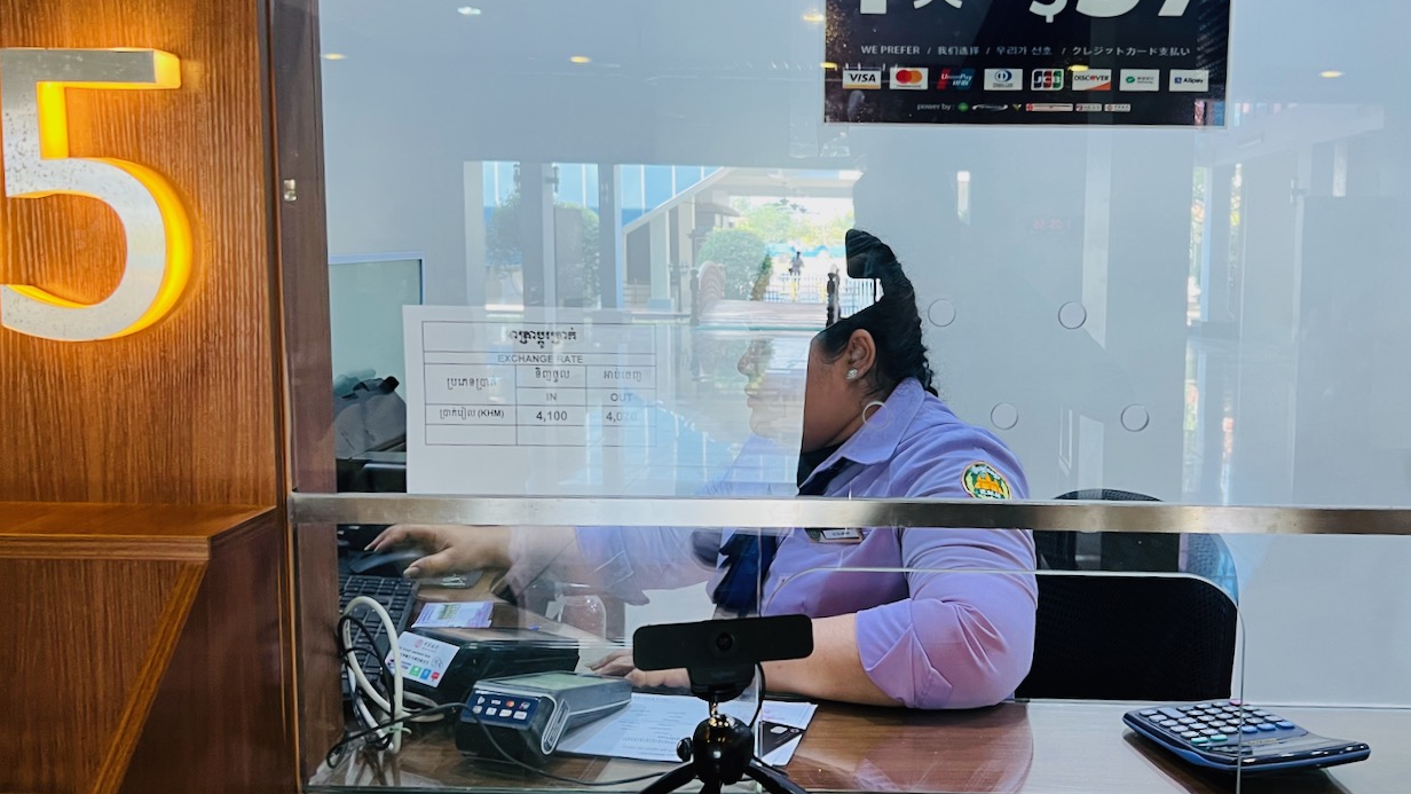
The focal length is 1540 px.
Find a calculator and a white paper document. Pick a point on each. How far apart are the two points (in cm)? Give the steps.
Calculator: pixel (1239, 738), depth ≈ 106.8 cm
White paper document: pixel (676, 721), depth ≈ 110.0 cm
Offset across the image ≈ 39.3 cm
Depth offset = 110.0 - 106.8 = 3.2 cm
Straight-line distance = √(offset across the image² + depth offset²) = √(39.3² + 3.2²) = 39.4 cm
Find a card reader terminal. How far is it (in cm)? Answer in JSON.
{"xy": [534, 714], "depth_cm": 106.0}
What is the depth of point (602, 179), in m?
1.06
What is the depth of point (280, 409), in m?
1.00
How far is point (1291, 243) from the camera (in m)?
1.06
